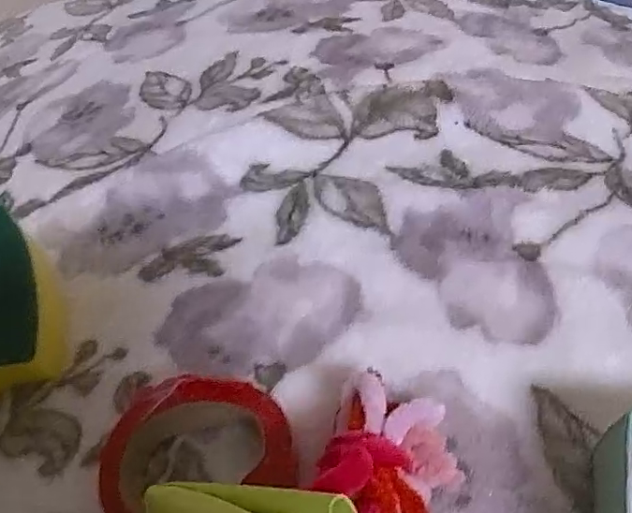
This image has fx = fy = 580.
quick check: the surface at (x=393, y=321) or the surface at (x=288, y=65) closer to cam?
Answer:
The nearer one is the surface at (x=393, y=321).
Pick the farther one: the surface at (x=200, y=248) or the surface at (x=594, y=68).
Answer:
The surface at (x=594, y=68) lies farther out.
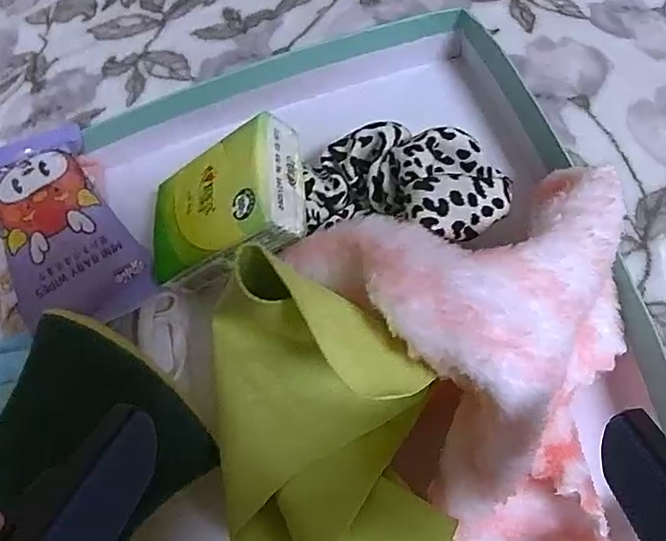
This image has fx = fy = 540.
quick check: the surface at (x=67, y=101) or the surface at (x=518, y=397) closer to cam?
Answer:
The nearer one is the surface at (x=518, y=397).
Pick the farther one: the surface at (x=442, y=265) or the surface at (x=38, y=328).
Answer:
The surface at (x=38, y=328) lies farther out.
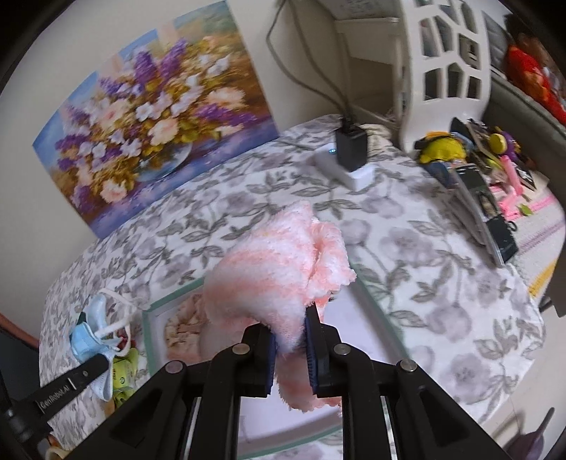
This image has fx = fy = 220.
quick check: the surface at (x=234, y=221) or the surface at (x=186, y=310) closer to cam?
Answer:
The nearer one is the surface at (x=186, y=310).
Pick the farther one: the surface at (x=449, y=306) or the surface at (x=448, y=387).
Answer:
The surface at (x=449, y=306) lies farther out.
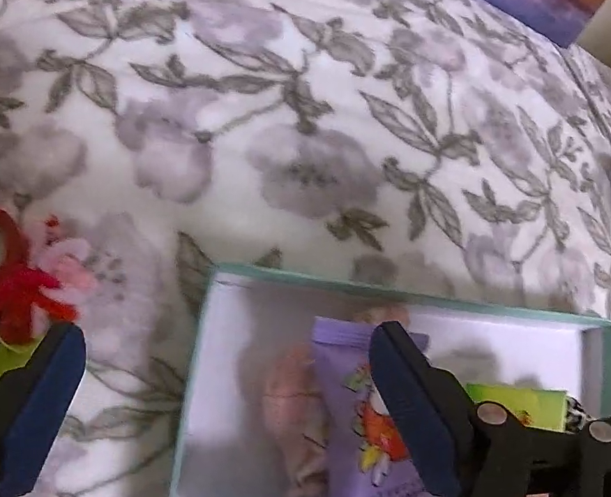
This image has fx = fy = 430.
quick check: the surface at (x=541, y=151) or the surface at (x=435, y=195) closer to cam?
Answer:
The nearer one is the surface at (x=435, y=195).
Pick the farther one: the surface at (x=132, y=425) or the surface at (x=42, y=440).
Answer:
The surface at (x=132, y=425) lies farther out.
